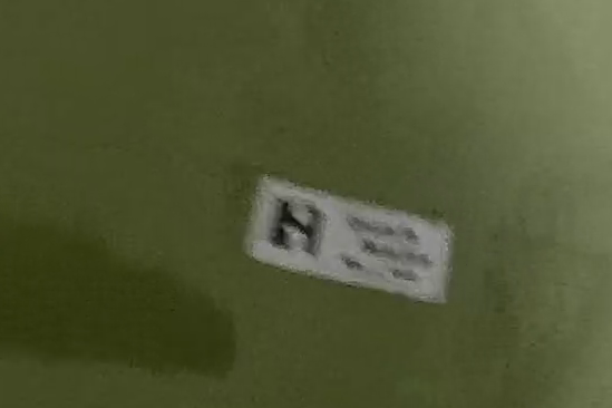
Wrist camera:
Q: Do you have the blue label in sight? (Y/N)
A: N
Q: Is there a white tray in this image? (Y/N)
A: N
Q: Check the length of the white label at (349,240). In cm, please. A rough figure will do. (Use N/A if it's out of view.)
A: Around 5cm
